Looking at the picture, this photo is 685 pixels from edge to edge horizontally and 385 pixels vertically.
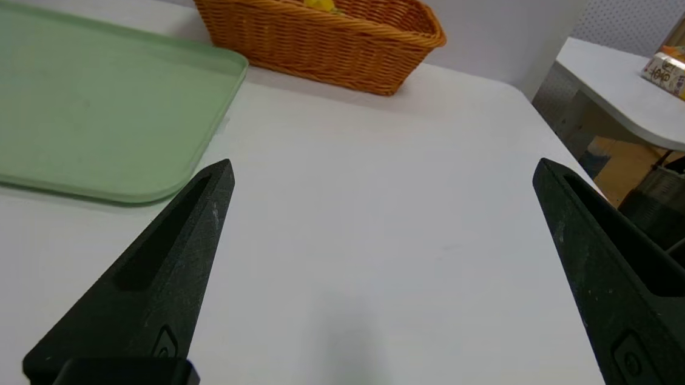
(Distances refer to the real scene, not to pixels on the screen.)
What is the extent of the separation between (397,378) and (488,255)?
0.431 ft

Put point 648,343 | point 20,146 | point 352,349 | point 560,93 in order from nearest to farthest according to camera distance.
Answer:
point 648,343
point 352,349
point 20,146
point 560,93

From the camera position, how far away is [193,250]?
8.9 centimetres

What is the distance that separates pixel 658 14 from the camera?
3.878 feet

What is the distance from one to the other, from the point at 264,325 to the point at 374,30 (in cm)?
31.2

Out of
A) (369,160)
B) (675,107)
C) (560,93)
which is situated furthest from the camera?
(560,93)

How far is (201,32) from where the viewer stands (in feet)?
1.675

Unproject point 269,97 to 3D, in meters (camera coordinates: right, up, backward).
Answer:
(-0.076, 0.099, -0.413)

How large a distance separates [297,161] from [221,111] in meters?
0.083

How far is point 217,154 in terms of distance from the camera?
0.319 meters

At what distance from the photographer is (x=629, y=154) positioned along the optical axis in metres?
1.844

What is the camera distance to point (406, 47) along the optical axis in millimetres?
418

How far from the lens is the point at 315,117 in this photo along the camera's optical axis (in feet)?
1.317

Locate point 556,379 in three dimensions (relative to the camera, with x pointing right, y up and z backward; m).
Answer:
(0.125, -0.110, -0.228)

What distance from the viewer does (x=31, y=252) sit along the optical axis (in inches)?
8.53

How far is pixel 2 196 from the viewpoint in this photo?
0.789ft

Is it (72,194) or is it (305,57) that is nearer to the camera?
(72,194)

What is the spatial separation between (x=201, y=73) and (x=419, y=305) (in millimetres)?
327

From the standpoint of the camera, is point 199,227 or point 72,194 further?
point 72,194

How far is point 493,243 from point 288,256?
16.4 cm

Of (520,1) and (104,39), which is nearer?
(104,39)

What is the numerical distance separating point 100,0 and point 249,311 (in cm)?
51.7

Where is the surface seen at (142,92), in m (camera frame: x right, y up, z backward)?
(-0.183, 0.092, -0.360)
